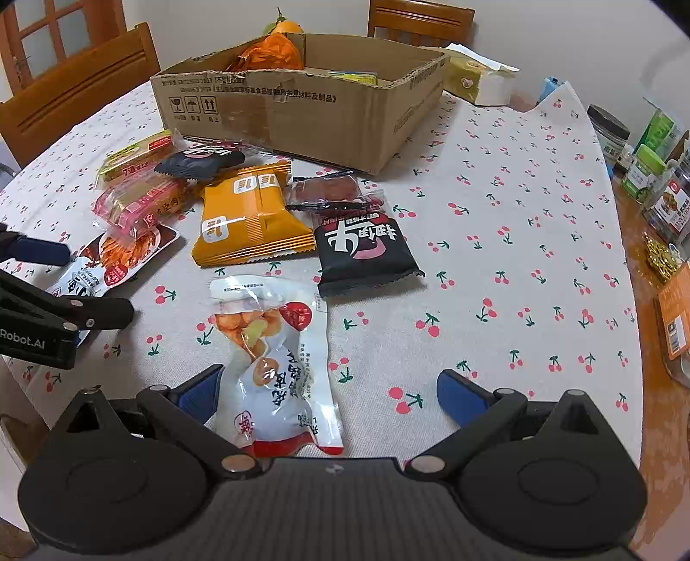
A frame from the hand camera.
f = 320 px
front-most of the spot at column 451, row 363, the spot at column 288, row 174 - the spot at column 451, row 363
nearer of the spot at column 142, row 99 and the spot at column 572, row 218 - the spot at column 572, row 218
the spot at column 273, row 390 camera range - 12.9 centimetres
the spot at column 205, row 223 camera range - 17.6 centimetres
